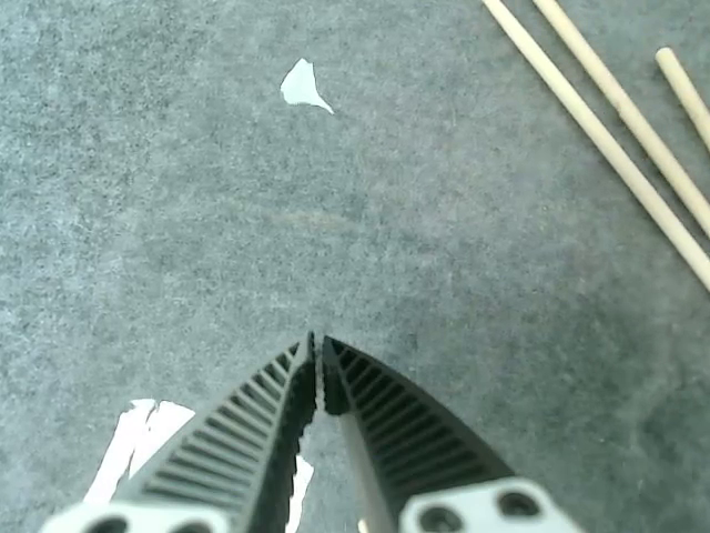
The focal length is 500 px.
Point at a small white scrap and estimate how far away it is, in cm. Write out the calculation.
Pixel: (300, 89)
Edges: (285, 100), (315, 87)
Apparent size = √((315 - 285)² + (100 - 87)²) = 33 px
True size ≈ 1.3 cm
Distance from the camera = focal length · true size / apparent size = 500 · 1.3 / 33 = 19.7 cm
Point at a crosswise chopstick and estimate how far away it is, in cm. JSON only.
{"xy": [667, 60], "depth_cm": 19.3}
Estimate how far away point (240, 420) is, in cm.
9.8
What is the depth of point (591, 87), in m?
0.193
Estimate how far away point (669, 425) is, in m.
0.170
